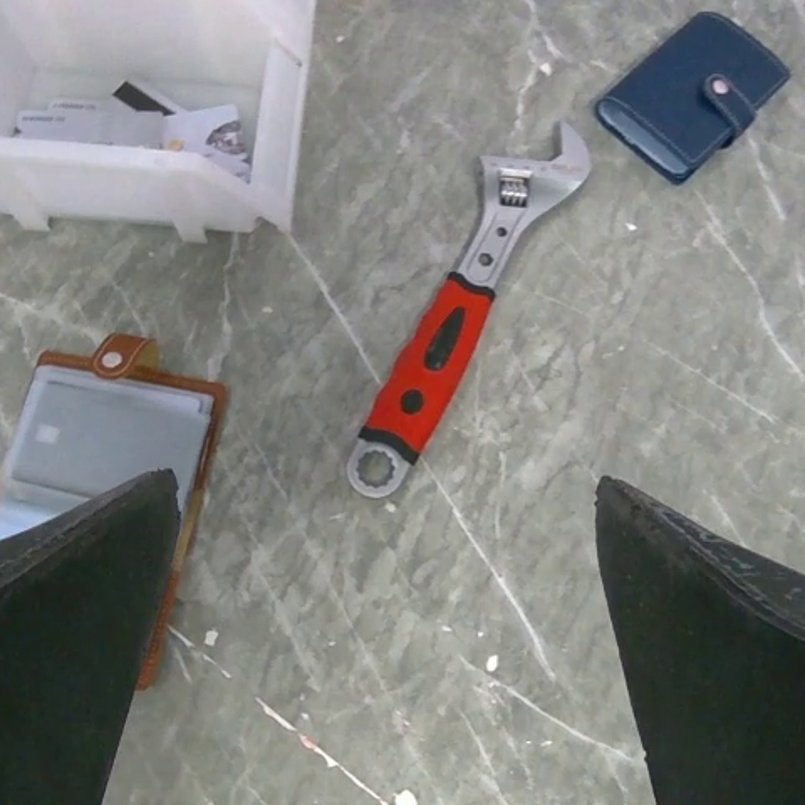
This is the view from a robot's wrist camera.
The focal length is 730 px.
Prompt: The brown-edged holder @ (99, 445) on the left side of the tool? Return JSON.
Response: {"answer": true}

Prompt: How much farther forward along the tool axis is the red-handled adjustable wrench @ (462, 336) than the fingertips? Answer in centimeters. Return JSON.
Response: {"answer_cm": 20.1}

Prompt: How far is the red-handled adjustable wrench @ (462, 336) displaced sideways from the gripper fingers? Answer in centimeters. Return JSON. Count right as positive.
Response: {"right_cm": 3.0}

